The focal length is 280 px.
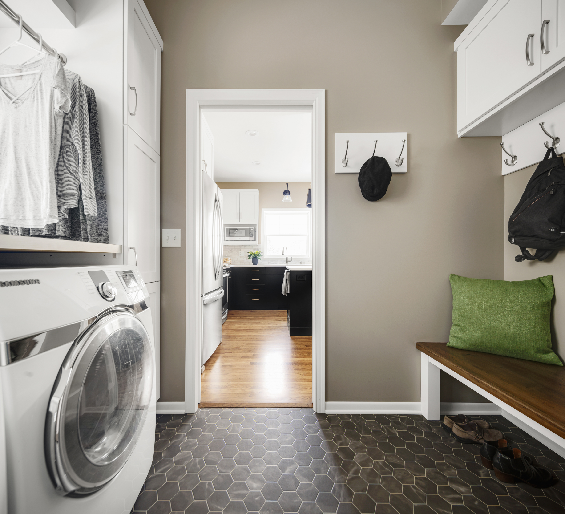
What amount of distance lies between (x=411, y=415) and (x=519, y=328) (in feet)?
2.69

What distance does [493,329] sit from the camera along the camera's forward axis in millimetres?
1569

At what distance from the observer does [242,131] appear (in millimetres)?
3598

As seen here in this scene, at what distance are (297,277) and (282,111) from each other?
2083 mm

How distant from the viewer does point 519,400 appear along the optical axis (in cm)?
111

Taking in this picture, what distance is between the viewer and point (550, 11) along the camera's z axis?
118 centimetres

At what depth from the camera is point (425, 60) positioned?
1.82 meters

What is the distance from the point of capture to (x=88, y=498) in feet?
2.53

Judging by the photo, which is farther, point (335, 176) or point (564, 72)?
point (335, 176)

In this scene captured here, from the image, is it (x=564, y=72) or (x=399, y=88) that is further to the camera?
(x=399, y=88)

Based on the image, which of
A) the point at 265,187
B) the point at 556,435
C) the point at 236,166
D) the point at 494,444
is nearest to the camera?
the point at 556,435

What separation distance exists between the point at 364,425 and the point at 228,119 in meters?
3.21

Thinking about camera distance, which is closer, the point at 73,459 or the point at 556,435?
the point at 73,459

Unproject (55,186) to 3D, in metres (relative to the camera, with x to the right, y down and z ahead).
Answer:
(-0.92, -0.29, 1.15)

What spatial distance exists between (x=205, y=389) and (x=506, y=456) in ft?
6.01

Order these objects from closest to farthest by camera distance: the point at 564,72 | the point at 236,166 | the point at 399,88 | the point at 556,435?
the point at 556,435 < the point at 564,72 < the point at 399,88 < the point at 236,166

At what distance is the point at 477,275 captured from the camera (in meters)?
1.83

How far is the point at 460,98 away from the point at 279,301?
420cm

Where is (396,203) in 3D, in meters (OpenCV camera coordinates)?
(0.73, -0.34, 1.84)

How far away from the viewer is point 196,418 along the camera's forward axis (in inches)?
69.2

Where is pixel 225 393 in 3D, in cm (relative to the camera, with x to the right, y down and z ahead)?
(-42, 100, 210)

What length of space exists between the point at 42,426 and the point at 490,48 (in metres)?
2.37

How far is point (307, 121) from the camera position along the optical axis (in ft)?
10.9
